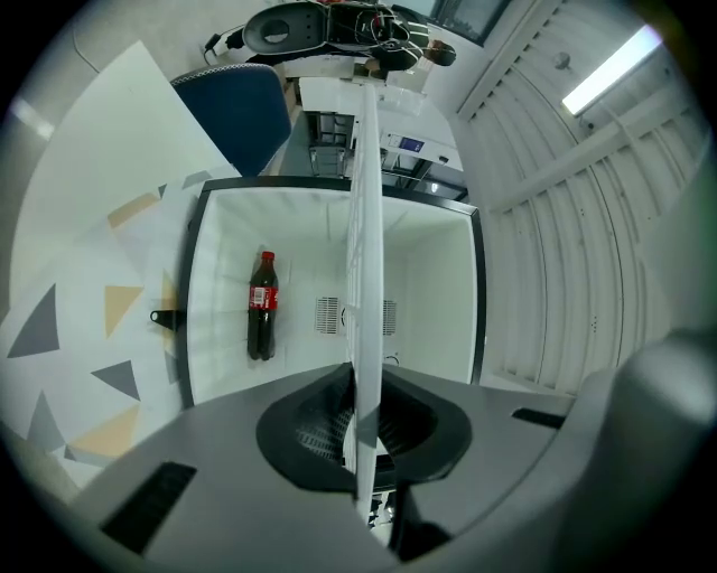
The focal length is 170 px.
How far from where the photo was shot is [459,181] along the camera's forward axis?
373.2 centimetres

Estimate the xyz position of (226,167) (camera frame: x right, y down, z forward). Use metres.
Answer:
(-0.274, -0.243, 0.255)

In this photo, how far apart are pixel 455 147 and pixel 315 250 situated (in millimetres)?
4075

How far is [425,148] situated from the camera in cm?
280.9

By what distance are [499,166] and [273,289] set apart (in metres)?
2.693

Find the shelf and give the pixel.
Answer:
(364, 280)

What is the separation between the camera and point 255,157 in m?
0.416

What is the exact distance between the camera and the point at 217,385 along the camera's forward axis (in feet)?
0.684

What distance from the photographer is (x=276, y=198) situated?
212 mm

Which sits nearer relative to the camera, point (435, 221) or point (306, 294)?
point (435, 221)

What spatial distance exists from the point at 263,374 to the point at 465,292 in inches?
17.81

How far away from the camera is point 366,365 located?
7.6cm

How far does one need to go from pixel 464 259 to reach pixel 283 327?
397mm

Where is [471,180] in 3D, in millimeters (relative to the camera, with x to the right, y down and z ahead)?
(1569, -1448, 1893)

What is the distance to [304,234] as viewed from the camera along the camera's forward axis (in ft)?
1.117

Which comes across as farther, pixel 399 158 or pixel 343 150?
pixel 399 158

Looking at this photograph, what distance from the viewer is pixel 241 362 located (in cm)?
28.9

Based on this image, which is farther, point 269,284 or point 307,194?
point 269,284
